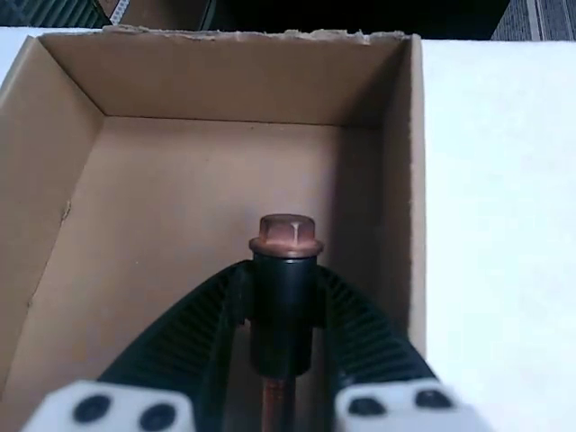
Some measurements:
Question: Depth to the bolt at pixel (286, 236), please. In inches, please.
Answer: 4.6

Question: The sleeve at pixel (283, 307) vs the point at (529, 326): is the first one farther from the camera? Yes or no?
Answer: no

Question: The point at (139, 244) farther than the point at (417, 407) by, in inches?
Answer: 4.0

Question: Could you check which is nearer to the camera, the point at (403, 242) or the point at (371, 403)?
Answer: point at (371, 403)

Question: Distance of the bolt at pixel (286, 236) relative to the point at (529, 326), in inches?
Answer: 4.0

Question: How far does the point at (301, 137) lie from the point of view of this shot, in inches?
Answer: 7.5

